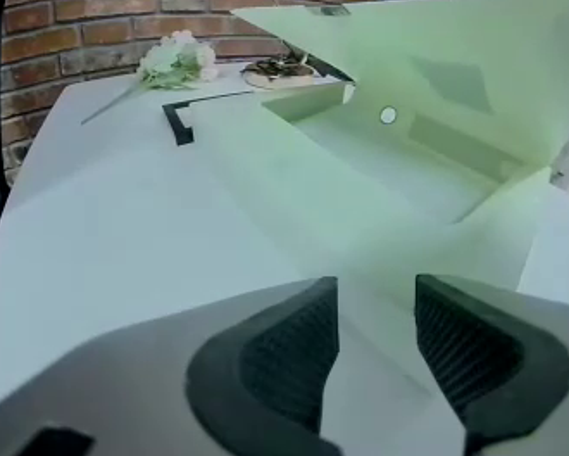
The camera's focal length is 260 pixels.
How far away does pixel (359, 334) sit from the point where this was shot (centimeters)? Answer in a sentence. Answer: Measured from the camera, pixel (359, 334) is 15 cm away.
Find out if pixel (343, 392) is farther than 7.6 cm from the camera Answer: Yes
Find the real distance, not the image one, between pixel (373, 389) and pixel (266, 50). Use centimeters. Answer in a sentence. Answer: The real-world distance between pixel (373, 389) and pixel (266, 50) is approximately 78 cm.
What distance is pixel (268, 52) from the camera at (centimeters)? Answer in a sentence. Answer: Measured from the camera, pixel (268, 52) is 65 cm away.
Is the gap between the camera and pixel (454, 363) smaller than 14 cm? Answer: Yes
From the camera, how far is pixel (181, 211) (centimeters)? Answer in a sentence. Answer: Pixel (181, 211) lies at roughly 23 cm from the camera.
